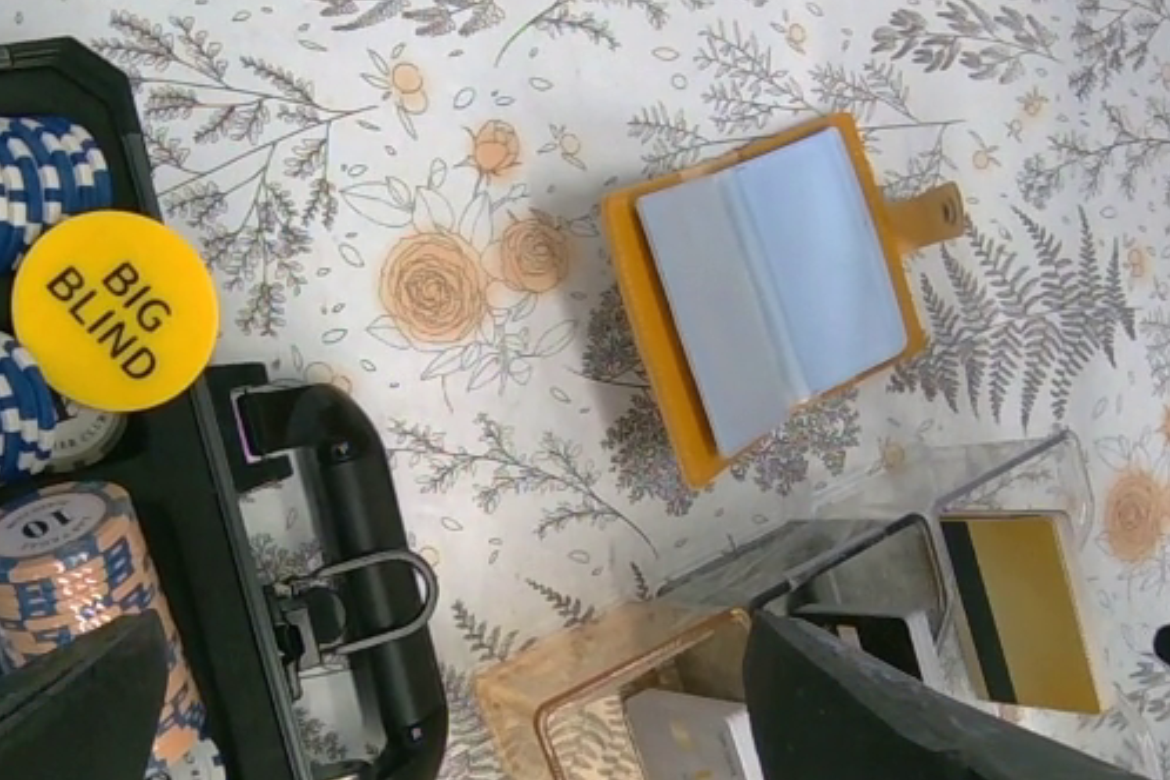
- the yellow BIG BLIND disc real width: 1.9 in
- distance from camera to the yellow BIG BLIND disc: 10.0 in
